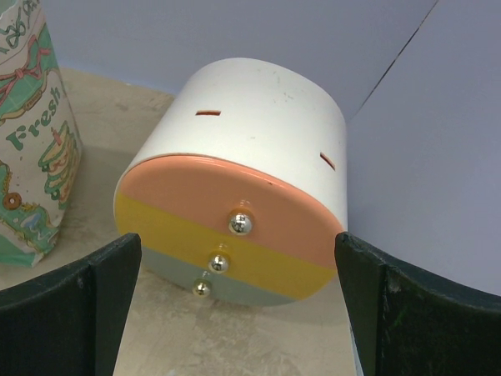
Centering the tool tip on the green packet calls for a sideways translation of 20.4 centimetres to the left.
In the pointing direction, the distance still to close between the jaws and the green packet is 15.9 centimetres.
